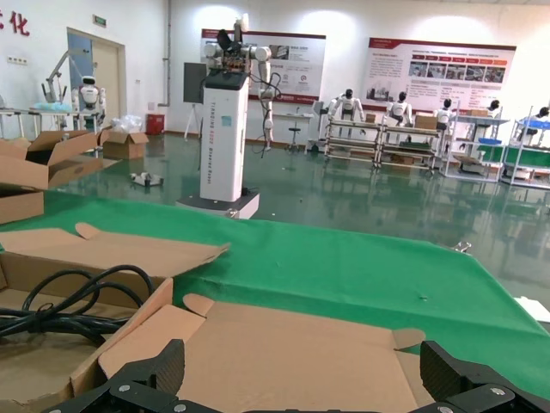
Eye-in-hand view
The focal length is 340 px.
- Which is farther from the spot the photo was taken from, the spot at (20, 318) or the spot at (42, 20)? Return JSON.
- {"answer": "spot at (42, 20)"}
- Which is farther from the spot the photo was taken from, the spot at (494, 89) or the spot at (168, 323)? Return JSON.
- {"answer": "spot at (494, 89)"}
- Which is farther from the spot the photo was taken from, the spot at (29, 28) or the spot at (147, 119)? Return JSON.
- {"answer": "spot at (147, 119)"}
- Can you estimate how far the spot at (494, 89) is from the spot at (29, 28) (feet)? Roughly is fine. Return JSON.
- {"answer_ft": 25}
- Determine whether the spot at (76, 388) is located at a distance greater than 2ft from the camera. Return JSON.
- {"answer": false}
